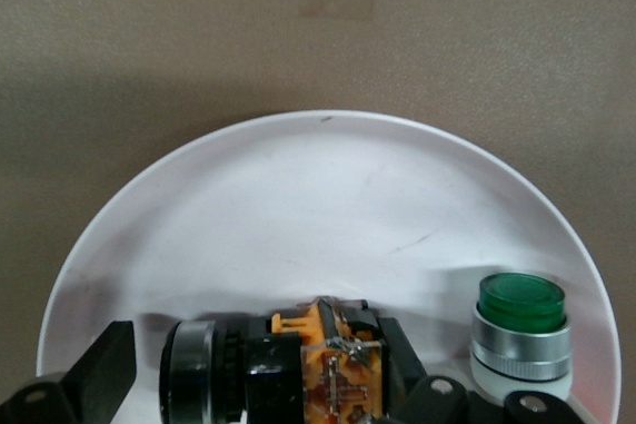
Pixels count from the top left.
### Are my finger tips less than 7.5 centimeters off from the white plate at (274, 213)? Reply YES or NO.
YES.

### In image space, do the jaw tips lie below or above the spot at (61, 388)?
Above.

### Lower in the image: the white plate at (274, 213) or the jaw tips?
The jaw tips.

